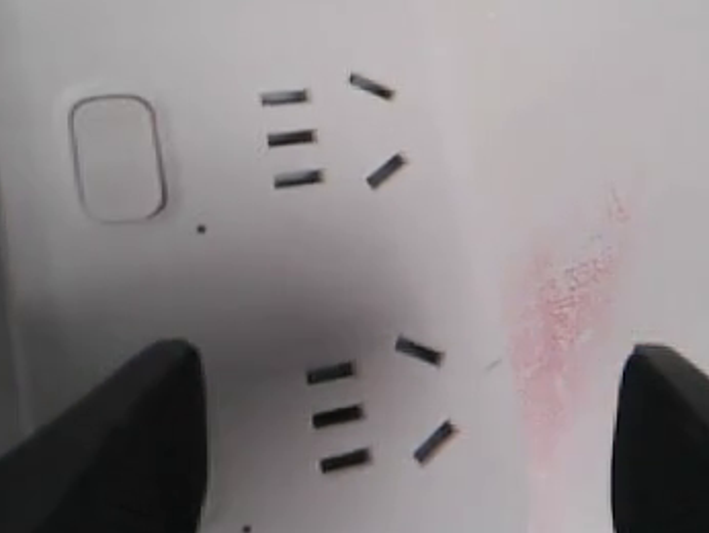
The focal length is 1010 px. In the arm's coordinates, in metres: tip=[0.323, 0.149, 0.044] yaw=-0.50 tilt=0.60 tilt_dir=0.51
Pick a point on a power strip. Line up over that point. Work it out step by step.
Power strip: pixel (257, 251)
Going straight down, the gripper lands at: (335, 438)
Error right in the picture ≈ -0.012 m
Error up in the picture ≈ 0.026 m
Picture right, in the arm's axes = (cos(yaw), sin(yaw)) = (cos(-0.50), sin(-0.50)) = (0.878, -0.479)
Picture up, in the arm's axes = (-sin(yaw), cos(yaw)) = (0.479, 0.878)
Move = error right · picture right + error up · picture up = -0.012 · (0.878, -0.479) + 0.026 · (0.479, 0.878) = (0.002, 0.029) m
Goal = tip + move = (0.323, 0.149) + (0.002, 0.029) = (0.325, 0.178) m
Length of the move = √(0.002² + 0.029²) = 0.029 m
Lined up before the move (within 0.02 m)? 0.029 ≥ 0.02, so no
